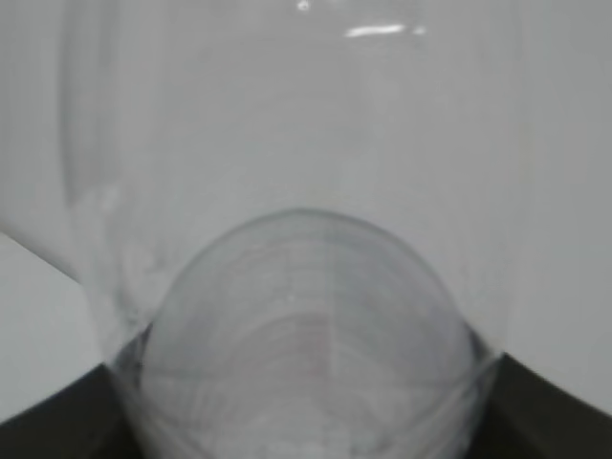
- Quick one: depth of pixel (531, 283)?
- 32.1 cm
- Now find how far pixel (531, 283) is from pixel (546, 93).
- 12.5 cm
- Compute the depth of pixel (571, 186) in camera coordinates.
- 29.6 cm
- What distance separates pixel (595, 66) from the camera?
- 27.9 cm
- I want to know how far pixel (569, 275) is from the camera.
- 30.7 cm
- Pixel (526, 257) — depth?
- 32.0 cm
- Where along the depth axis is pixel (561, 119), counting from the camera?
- 29.3 cm
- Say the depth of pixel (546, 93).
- 29.7 cm
